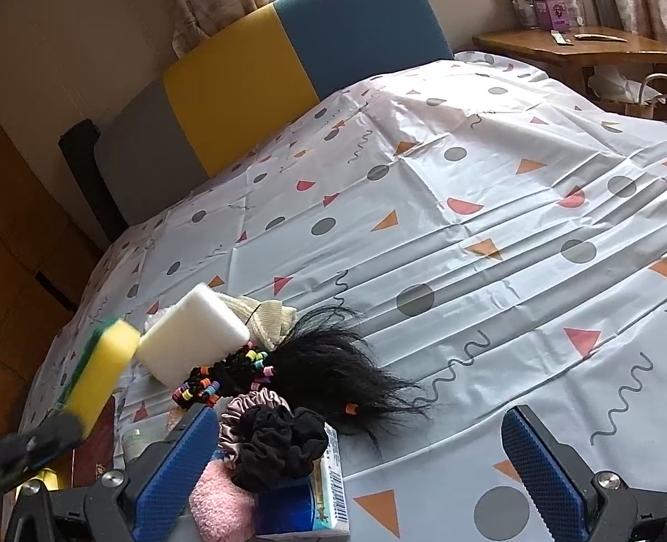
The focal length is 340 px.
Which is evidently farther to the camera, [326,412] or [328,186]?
[328,186]

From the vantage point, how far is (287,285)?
0.339 m

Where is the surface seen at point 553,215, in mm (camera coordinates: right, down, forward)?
(190, -54, 250)

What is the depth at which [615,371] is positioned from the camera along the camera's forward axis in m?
0.145

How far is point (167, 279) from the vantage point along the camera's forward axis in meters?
0.494

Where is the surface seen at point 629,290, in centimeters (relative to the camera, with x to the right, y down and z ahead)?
(20.9, 0.7, 17.3)

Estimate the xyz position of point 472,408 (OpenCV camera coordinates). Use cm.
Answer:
(8.3, 8.1, 17.8)

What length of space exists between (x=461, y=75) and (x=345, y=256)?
0.410 metres

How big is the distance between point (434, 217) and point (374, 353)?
15.0cm

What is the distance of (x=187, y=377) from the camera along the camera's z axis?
0.253 metres

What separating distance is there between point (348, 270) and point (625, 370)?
243 millimetres

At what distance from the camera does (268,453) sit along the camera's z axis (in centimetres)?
14.8

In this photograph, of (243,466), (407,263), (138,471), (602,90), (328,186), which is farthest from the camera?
(602,90)

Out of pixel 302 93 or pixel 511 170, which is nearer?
pixel 511 170

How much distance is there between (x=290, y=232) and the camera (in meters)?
0.409

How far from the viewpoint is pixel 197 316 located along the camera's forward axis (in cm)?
24.4

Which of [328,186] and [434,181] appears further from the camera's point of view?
[328,186]

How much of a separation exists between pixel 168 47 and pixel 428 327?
1.233m

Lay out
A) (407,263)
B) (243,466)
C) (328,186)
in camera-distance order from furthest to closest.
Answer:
(328,186) > (407,263) > (243,466)

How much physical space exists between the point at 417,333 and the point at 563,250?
0.448 feet

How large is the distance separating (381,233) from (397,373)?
6.03 inches

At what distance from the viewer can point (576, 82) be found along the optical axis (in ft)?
1.797

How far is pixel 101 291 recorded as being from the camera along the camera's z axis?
0.606m
